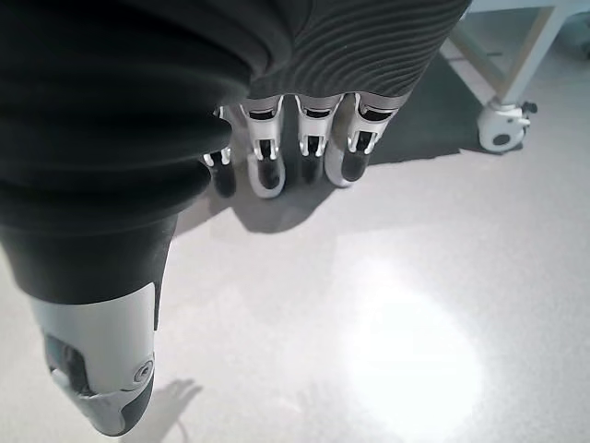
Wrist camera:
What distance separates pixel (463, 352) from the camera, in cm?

Depth: 51.1 cm.

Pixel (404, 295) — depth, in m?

Approximately 0.569 m.

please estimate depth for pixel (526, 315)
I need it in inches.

Approximately 20.8 in.

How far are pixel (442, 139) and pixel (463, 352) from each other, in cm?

Approximately 52.1 cm.

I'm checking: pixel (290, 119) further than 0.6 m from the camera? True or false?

true

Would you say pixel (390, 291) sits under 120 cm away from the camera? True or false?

true

